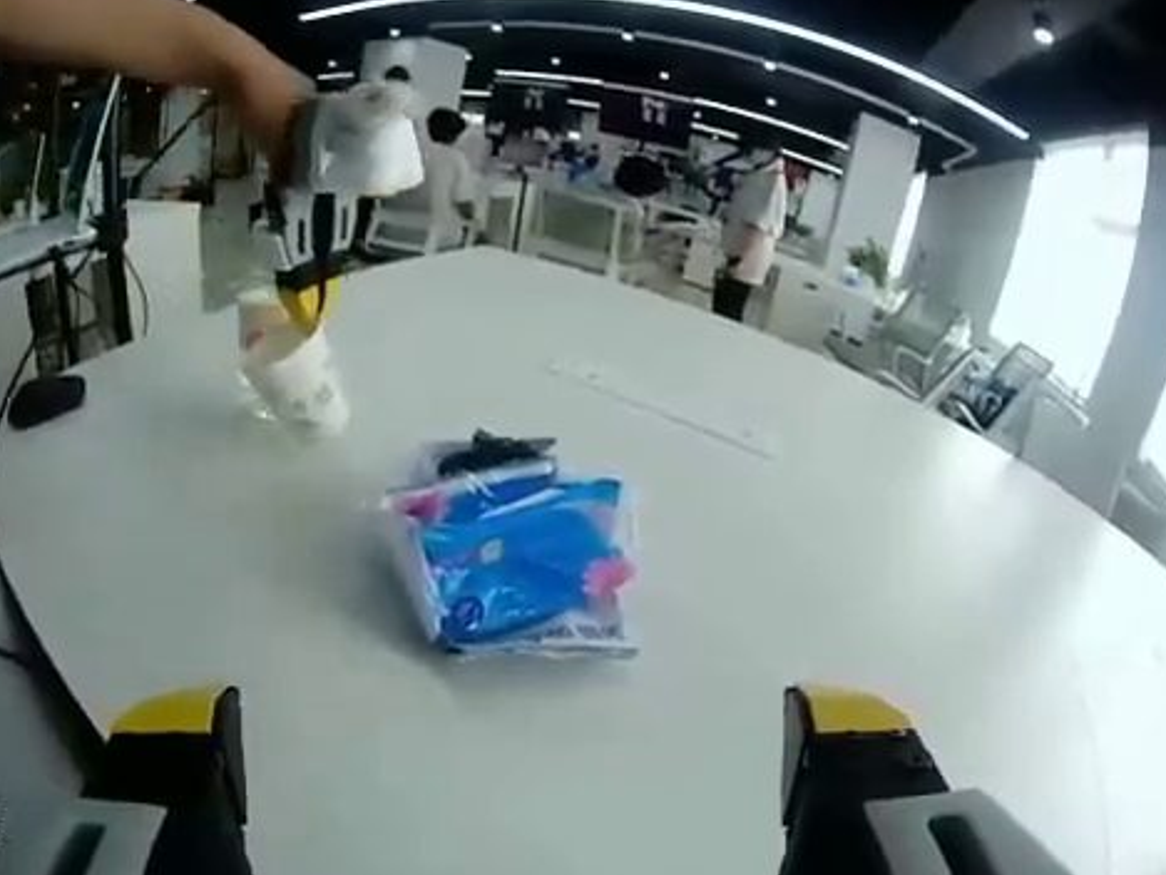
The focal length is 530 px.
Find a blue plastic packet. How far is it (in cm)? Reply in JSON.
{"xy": [513, 563], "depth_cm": 29.2}
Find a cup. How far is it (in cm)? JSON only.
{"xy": [294, 386], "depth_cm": 36.6}
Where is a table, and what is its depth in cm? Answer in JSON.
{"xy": [881, 553], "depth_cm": 41.3}
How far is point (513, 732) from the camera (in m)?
0.24
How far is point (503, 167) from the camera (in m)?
3.30
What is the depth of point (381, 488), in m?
0.39
